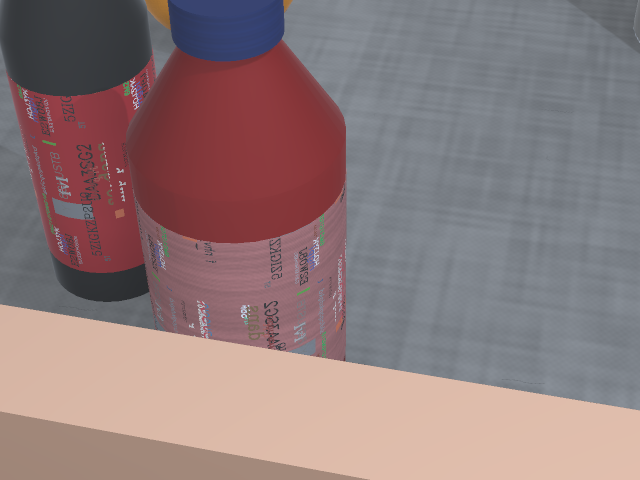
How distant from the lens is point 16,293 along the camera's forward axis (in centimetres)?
41.8

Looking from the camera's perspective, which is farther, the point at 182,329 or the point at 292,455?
the point at 182,329

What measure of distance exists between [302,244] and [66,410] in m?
0.16

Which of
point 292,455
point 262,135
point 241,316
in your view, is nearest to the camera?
point 292,455

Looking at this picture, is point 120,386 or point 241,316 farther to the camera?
point 241,316

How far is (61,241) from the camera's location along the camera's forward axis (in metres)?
0.40

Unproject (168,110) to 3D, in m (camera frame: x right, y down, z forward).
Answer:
(-0.040, -0.034, 0.296)

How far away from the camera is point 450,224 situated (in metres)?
0.44

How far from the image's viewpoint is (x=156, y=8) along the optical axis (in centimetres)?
51.8

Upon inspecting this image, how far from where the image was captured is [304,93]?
300 millimetres

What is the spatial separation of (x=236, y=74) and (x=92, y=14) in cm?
7.6

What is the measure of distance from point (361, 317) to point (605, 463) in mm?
257

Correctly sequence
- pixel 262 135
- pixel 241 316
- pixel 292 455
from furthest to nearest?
pixel 241 316 > pixel 262 135 > pixel 292 455

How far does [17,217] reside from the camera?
45.1 cm

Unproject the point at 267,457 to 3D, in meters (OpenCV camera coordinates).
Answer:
(-0.007, 0.030, 0.152)

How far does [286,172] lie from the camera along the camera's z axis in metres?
0.30

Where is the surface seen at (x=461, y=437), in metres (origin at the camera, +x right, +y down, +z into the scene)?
(0.020, 0.027, 0.154)

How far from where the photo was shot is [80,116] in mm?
358

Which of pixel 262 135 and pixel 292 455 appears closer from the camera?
pixel 292 455

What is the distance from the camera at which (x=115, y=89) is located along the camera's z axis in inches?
14.04

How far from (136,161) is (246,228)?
0.118 ft

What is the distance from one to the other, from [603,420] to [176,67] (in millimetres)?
174

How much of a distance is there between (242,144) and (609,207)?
0.693ft
